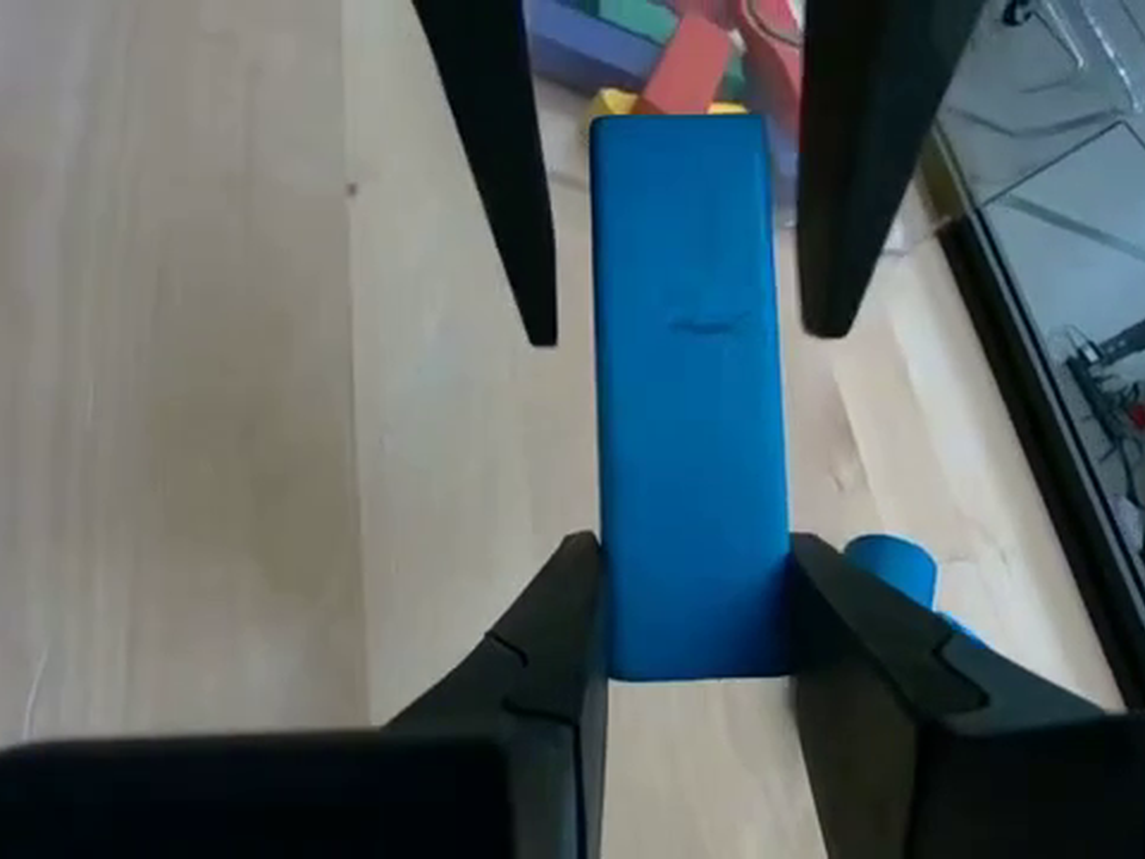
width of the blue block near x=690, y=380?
Approx. 0.9 in

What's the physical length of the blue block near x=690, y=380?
Approx. 2.9 in

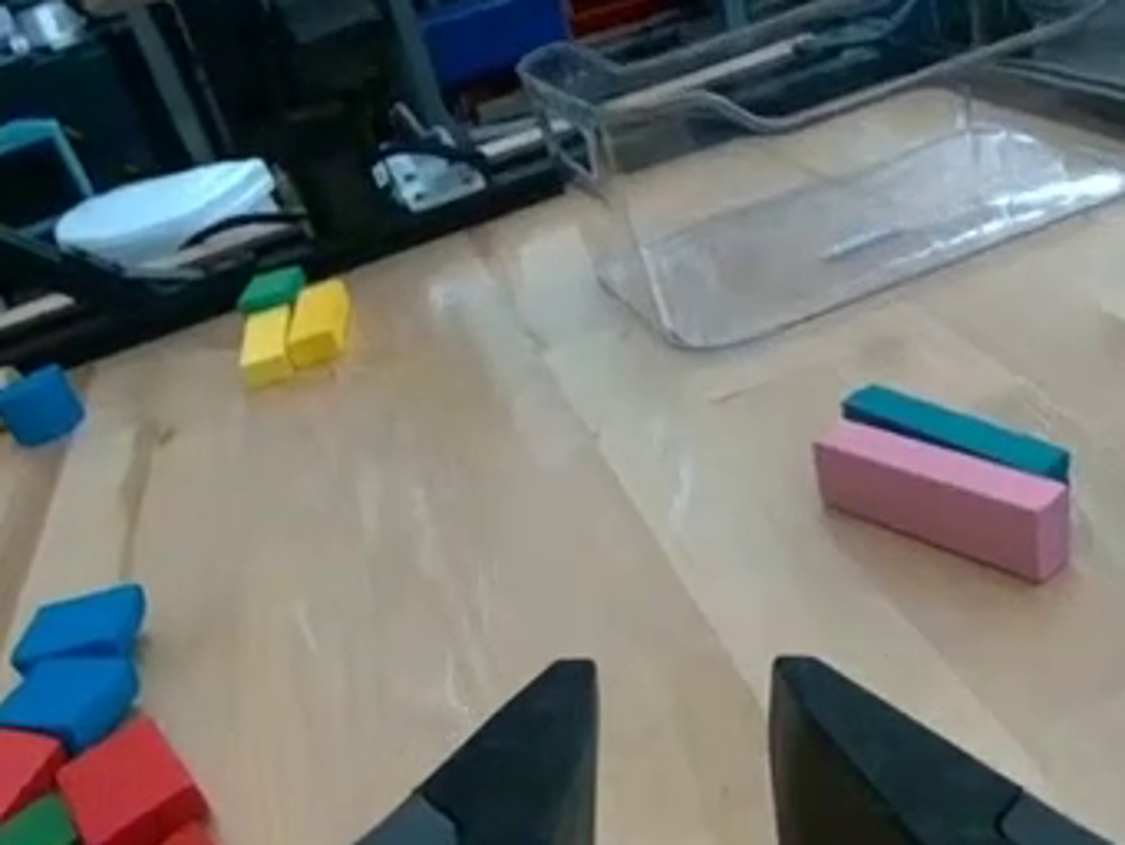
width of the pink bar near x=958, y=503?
Approx. 1.0 in

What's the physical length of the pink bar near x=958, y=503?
Approx. 3.0 in

